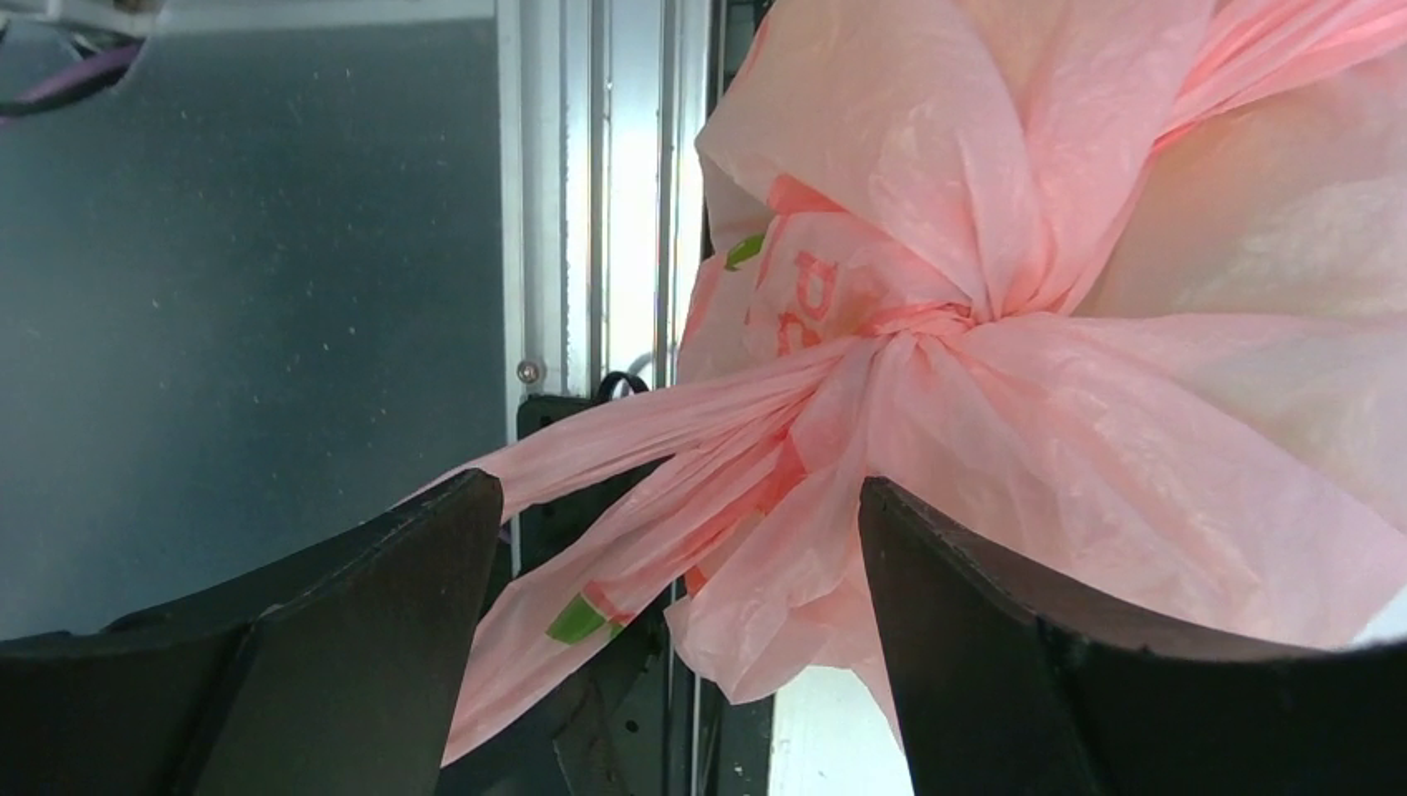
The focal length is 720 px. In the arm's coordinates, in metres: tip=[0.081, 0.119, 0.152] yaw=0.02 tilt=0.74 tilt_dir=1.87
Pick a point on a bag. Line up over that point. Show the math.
Bag: at (1047, 307)
Going straight down, the gripper lands at: (708, 456)
Error right in the image: about 0.078 m
Error up in the image: about 0.036 m
Image right, in the arm's axes = (cos(yaw), sin(yaw)) = (cos(0.02), sin(0.02)) = (1.000, 0.020)
Image up, in the arm's axes = (-sin(yaw), cos(yaw)) = (-0.020, 1.000)
Move = error right * image right + error up * image up = 0.078 * (1.000, 0.020) + 0.036 * (-0.020, 1.000) = (0.077, 0.038) m
Goal = tip + move = (0.081, 0.119) + (0.077, 0.038) = (0.158, 0.157) m
Length of the move = sqrt(0.077^2 + 0.038^2) = 0.086 m
Lined up already (within 0.02 m)? 0.086 >= 0.02, so no
